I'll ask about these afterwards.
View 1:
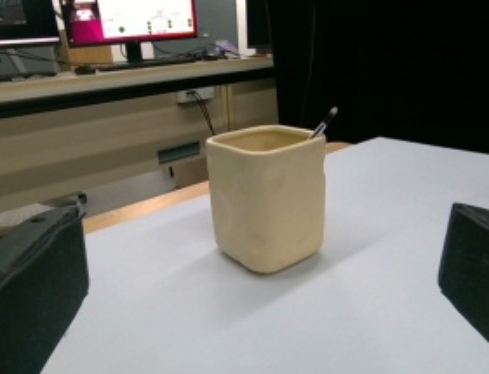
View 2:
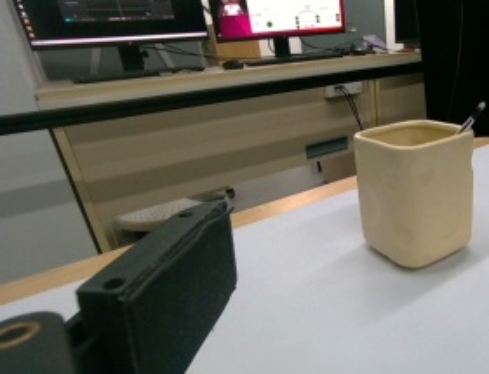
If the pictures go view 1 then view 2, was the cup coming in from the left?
yes

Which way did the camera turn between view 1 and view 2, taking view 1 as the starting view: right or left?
left

